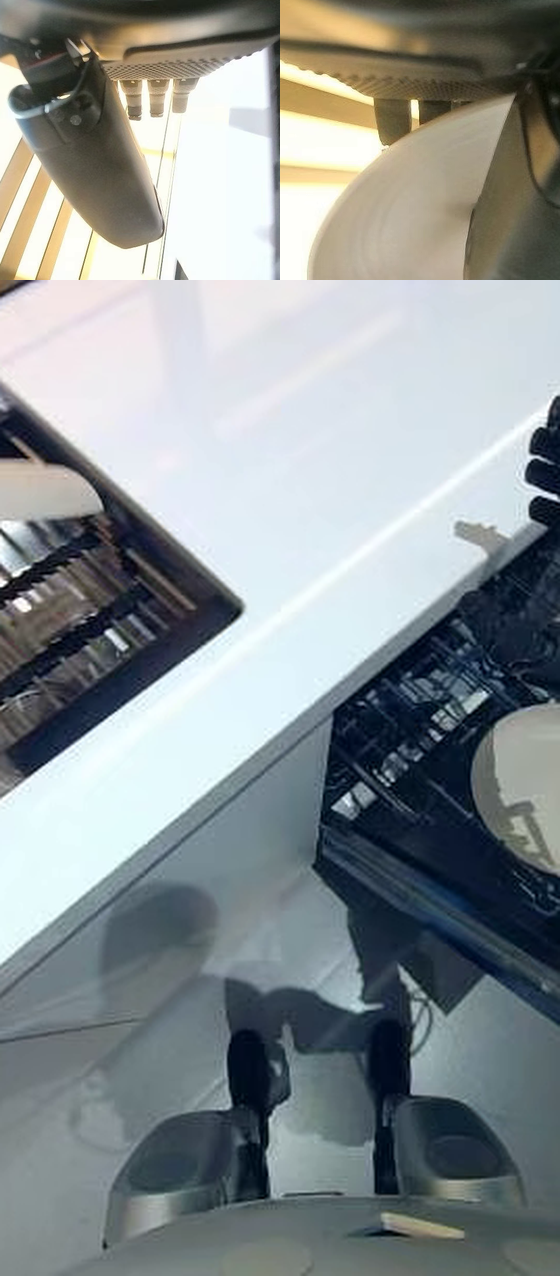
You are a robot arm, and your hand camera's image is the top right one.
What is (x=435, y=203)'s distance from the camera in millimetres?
132

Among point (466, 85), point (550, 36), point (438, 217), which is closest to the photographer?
point (550, 36)

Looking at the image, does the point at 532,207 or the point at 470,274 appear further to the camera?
the point at 470,274

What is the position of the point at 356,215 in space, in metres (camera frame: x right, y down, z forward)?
(-0.027, 0.033, 0.118)

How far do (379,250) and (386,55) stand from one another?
11.2 cm

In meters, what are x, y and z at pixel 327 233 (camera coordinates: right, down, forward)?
(-0.037, 0.039, 0.112)

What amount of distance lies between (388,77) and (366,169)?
45 millimetres

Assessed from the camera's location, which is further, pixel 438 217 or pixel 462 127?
pixel 438 217

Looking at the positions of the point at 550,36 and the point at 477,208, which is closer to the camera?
the point at 550,36

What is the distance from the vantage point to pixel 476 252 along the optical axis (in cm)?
8.0

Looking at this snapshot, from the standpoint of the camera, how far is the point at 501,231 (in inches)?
2.50

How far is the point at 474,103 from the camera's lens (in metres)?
0.09

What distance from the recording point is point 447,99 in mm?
84

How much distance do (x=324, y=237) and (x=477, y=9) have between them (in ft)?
0.34

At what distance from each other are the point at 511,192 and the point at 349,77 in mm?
51

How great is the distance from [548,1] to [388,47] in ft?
0.11

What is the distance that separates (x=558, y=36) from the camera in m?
0.05

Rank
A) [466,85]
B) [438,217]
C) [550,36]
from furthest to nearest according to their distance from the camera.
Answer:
1. [438,217]
2. [466,85]
3. [550,36]

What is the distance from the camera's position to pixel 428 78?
7.0 cm

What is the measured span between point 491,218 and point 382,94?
0.05m

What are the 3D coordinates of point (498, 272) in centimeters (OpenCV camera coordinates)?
(2.2, 3.7, 6.7)

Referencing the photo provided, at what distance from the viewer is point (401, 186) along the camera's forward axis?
0.378 ft

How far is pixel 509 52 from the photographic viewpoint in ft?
0.18
